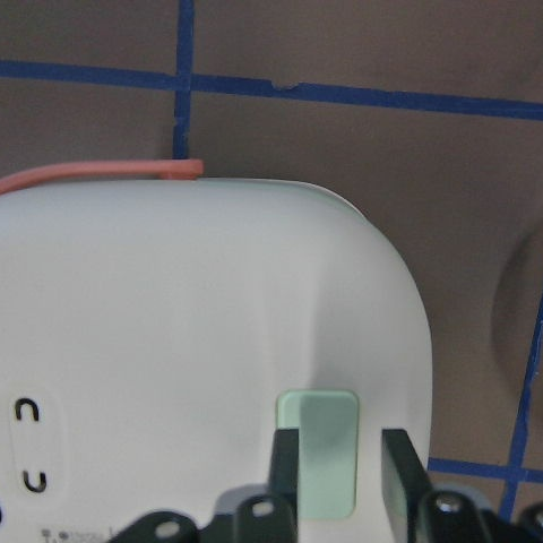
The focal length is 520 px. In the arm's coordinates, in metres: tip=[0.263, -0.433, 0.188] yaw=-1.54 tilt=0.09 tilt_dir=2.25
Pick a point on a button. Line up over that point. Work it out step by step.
Button: at (318, 454)
Where the gripper would land: (340, 457)
Gap right in the picture ≈ -0.007 m
Gap up in the picture ≈ 0.001 m
Picture right, in the arm's axes = (cos(yaw), sin(yaw)) = (cos(-1.54), sin(-1.54)) = (0.031, -1.000)
Picture up, in the arm's axes = (-sin(yaw), cos(yaw)) = (1.000, 0.031)
Move = gap right × picture right + gap up × picture up = -0.007 × (0.031, -1.000) + 0.001 × (1.000, 0.031) = (0.001, 0.007) m
Goal = tip + move = (0.263, -0.433) + (0.001, 0.007) = (0.264, -0.426) m
Distance to move = √(0.001² + 0.007²) = 0.007 m
Lined up to begin with (within 0.02 m)? 0.007 < 0.02, so yes
